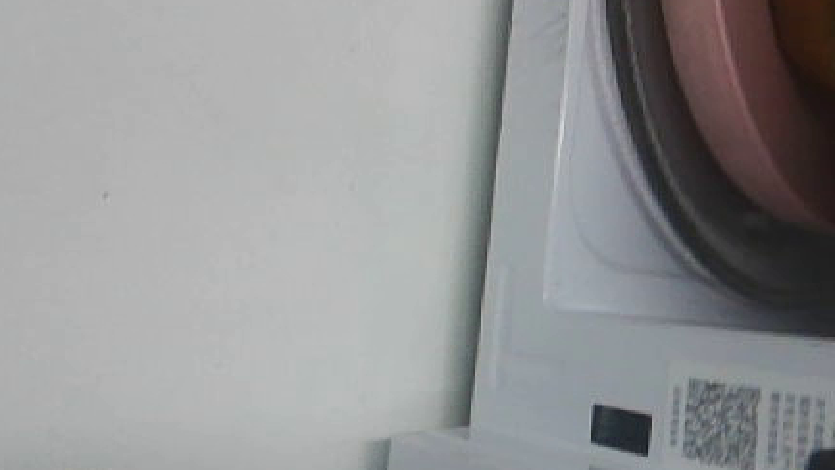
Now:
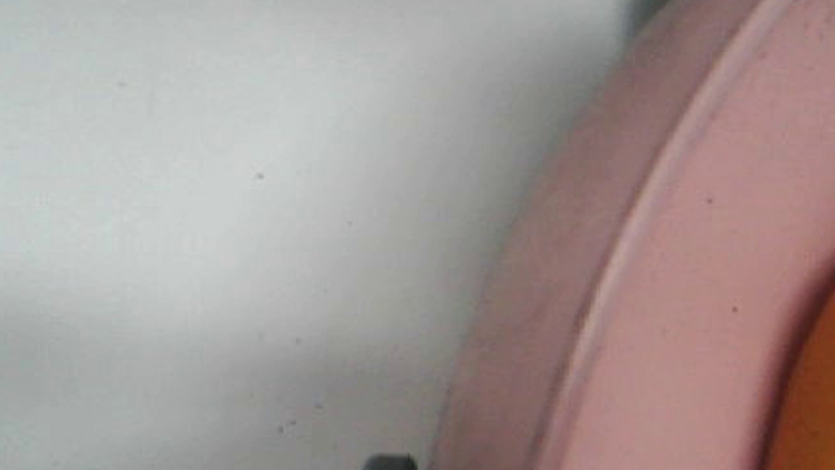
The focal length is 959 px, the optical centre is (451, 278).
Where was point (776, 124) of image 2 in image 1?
out of view
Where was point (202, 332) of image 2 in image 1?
out of view
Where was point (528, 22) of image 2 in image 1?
out of view
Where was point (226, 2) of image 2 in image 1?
out of view
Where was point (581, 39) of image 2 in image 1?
out of view
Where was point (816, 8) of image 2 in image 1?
out of view
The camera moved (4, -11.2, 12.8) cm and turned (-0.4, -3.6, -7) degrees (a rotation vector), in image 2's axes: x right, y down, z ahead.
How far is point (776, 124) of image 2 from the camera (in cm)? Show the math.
In image 1: out of view, so can't triangulate
Depth ≈ 13.4 cm
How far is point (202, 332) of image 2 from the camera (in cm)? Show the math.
In image 1: out of view, so can't triangulate
Depth ≈ 17.7 cm
